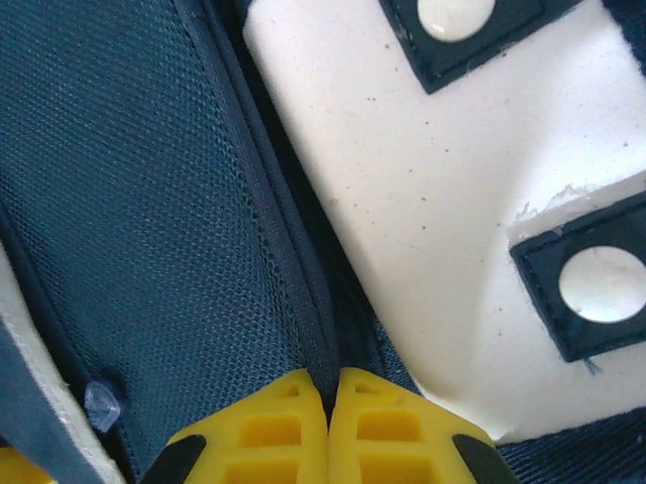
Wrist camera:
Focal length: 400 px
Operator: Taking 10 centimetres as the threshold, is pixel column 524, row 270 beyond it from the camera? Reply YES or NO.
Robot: NO.
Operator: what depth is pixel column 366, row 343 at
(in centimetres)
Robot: 9.2 centimetres.
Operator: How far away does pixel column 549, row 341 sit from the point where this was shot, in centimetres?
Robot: 7.4 centimetres.
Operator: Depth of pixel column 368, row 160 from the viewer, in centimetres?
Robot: 7.8 centimetres.
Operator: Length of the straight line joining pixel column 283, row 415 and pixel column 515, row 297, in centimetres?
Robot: 4.8 centimetres.
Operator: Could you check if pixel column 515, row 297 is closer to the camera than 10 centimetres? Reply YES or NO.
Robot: YES.
